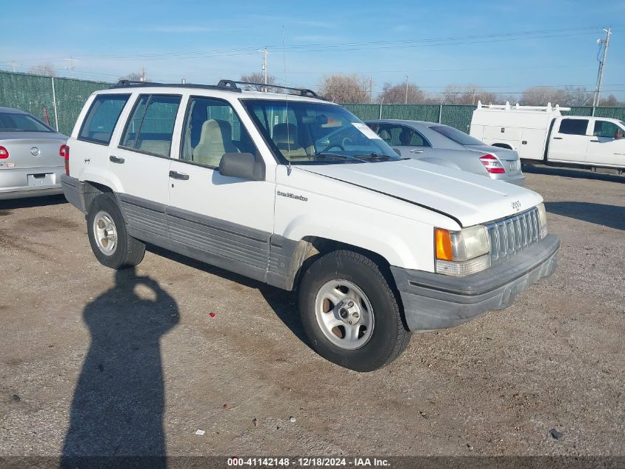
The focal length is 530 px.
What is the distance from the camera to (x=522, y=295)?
544 centimetres

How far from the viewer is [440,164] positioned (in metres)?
9.13

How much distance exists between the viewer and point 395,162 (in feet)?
15.5

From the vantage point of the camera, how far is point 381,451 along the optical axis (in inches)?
116

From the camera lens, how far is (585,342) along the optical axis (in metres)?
4.38

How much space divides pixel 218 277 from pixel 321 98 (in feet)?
7.23

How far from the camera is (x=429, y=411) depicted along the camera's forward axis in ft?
11.0

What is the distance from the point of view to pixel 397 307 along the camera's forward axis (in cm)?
349

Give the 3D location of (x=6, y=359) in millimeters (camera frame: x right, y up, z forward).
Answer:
(-2218, -907, 3817)

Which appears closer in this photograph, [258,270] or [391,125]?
[258,270]

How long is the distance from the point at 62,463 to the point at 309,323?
6.03ft

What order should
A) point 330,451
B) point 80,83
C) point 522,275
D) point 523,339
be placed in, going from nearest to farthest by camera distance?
point 330,451, point 522,275, point 523,339, point 80,83

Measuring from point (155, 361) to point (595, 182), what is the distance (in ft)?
50.6

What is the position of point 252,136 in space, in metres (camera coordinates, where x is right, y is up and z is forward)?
(-0.49, 0.79, 4.25)

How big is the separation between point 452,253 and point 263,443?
1.60 m

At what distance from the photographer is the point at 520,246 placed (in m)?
3.99

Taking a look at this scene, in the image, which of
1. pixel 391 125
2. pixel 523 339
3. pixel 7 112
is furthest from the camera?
pixel 391 125

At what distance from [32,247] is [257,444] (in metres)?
4.95

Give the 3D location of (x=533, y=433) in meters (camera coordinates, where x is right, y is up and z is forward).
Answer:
(1.32, -1.18, 3.15)

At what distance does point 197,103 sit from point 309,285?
2.06 meters

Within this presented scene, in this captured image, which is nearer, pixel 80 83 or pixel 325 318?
pixel 325 318

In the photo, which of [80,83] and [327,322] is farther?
[80,83]

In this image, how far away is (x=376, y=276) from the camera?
3512 mm
